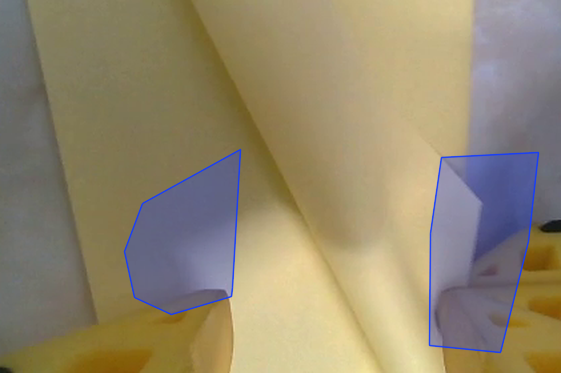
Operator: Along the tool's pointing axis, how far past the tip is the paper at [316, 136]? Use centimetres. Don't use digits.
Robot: Two centimetres
